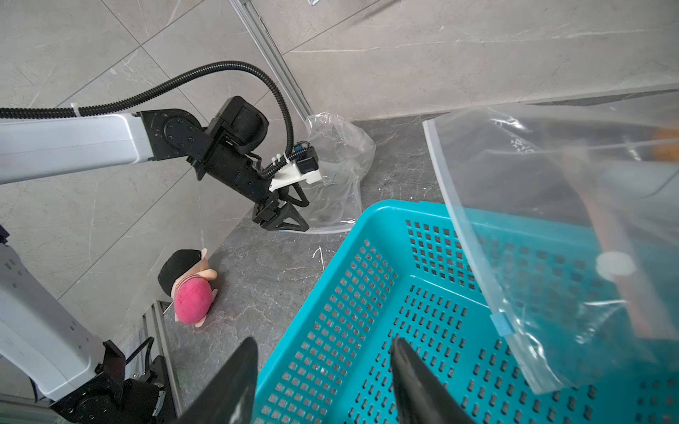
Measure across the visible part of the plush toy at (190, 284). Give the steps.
Real span ≈ 17.2 cm
Endpoints: (176, 251), (205, 319)
Apparent span = √((205 − 176)² + (319 − 251)²) = 74 px
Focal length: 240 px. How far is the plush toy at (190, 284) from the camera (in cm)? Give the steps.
Depth = focal length × real span / apparent span = 240 × 17.2 / 74 = 55.8 cm
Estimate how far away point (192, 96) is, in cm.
64.0
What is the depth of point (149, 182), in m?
0.618
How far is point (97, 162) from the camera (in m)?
0.298
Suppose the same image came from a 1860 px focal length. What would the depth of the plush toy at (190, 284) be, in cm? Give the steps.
Depth = focal length × real span / apparent span = 1860 × 17.2 / 74 = 432.3 cm
